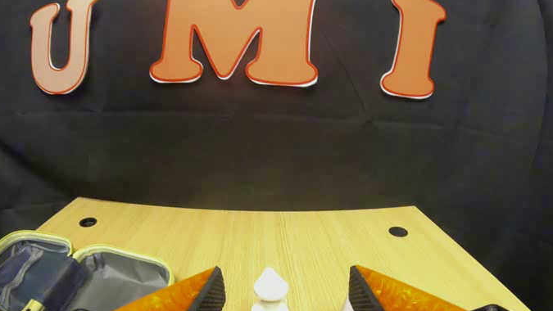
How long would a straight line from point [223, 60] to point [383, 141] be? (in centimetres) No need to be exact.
Around 42 cm
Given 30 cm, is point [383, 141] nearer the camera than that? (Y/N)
N
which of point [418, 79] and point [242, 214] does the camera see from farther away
Point [242, 214]
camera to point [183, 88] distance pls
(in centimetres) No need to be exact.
Around 51 cm
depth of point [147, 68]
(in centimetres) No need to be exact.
Around 48 cm
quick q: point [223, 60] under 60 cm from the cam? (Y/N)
Y
